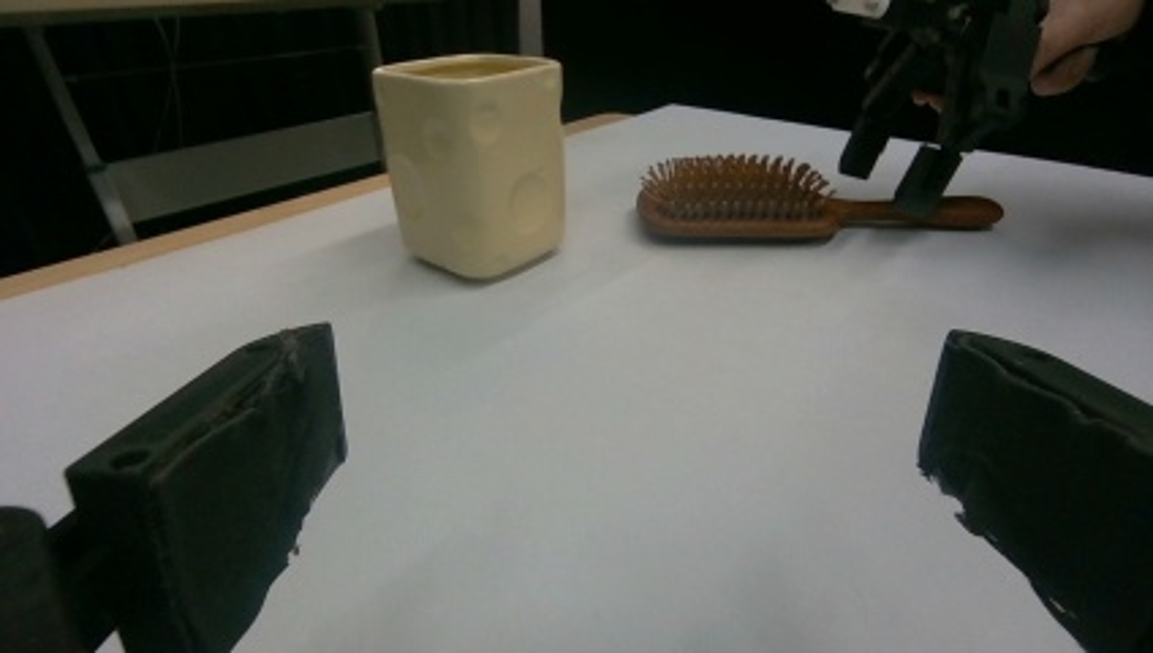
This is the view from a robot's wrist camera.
(1) Starting at the brown wooden hairbrush in the picture, which direction, left or right, leads horizontally to the cup?
Solution: left
(2) The arm nudges the cup directly toward the brown wooden hairbrush. In which image direction does the cup move, left or right?
Solution: right
